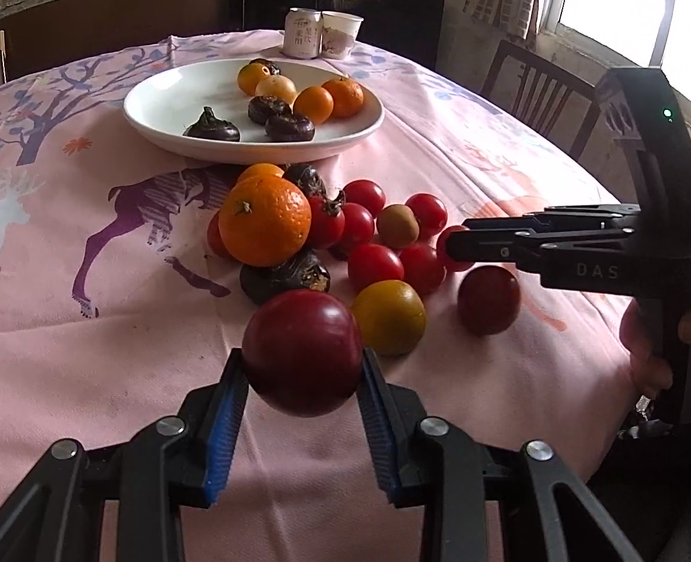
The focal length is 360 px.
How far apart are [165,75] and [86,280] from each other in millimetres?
282

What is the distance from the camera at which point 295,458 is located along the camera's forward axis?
0.437 ft

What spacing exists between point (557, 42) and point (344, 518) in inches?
67.90

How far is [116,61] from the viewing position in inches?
17.22

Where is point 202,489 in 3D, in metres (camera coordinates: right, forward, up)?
(-0.027, 0.059, -0.042)

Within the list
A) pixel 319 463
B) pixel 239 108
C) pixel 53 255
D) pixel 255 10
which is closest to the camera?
pixel 319 463

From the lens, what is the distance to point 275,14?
100.9 cm

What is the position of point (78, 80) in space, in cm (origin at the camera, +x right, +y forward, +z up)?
(-41.1, 38.3, 32.0)

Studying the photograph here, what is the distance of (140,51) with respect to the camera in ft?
1.530

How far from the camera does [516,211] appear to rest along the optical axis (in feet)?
0.989

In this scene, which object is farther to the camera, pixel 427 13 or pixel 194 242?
pixel 427 13

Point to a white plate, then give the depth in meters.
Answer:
(166,111), 0.301 meters

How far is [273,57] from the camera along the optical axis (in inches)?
20.39

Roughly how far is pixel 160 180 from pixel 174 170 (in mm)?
16

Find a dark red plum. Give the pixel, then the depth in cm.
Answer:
(303, 351), 9.7 cm

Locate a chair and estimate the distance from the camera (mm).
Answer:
(537, 103), 835 mm

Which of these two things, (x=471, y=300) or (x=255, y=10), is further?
(x=255, y=10)

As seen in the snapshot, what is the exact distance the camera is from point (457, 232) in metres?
0.194

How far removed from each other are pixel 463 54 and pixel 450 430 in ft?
6.043

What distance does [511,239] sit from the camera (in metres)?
0.172

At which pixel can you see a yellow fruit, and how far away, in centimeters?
(389, 317), 16.8 centimeters
